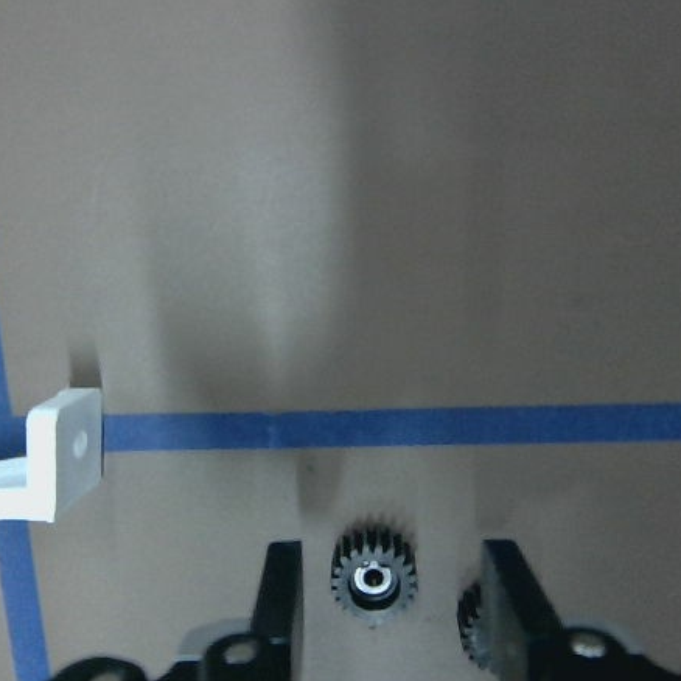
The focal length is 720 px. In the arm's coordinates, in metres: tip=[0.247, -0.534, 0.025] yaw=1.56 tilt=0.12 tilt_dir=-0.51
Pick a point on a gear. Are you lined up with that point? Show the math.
Gear: at (373, 577)
Spot straight below the gripper: (388, 518)
Gap right in the image ≈ -0.004 m
Gap up in the image ≈ -0.016 m
Image right, in the arm's axes = (cos(yaw), sin(yaw)) = (cos(1.56), sin(1.56)) = (0.011, 1.000)
Image up, in the arm's axes = (-sin(yaw), cos(yaw)) = (-1.000, 0.011)
Move = gap right × image right + gap up × image up = -0.004 × (0.011, 1.000) + (-0.016) × (-1.000, 0.011) = (0.016, -0.004) m
Target = tip + move = (0.247, -0.534) + (0.016, -0.004) = (0.263, -0.538) m
Distance to move = √(0.016² + (-0.004)²) = 0.016 m
Lined up (within 0.02 m)? 0.016 < 0.02, so yes
